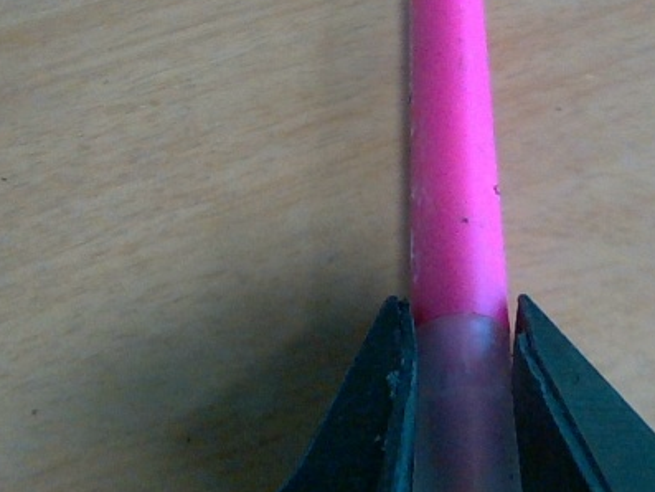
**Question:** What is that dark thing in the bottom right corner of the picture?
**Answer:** A gripper finger

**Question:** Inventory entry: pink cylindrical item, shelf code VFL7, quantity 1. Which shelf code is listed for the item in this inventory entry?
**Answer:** The listed shelf code is VFL7.

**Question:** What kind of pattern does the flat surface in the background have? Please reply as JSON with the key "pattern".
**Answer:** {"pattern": "wood grain"}

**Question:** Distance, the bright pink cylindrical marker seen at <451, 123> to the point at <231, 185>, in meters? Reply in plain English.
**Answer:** The Euclidean distance from the bright pink cylindrical marker seen at <451, 123> to the point at <231, 185> measures 0.047 m.

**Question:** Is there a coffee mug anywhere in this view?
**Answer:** No, there isn't.

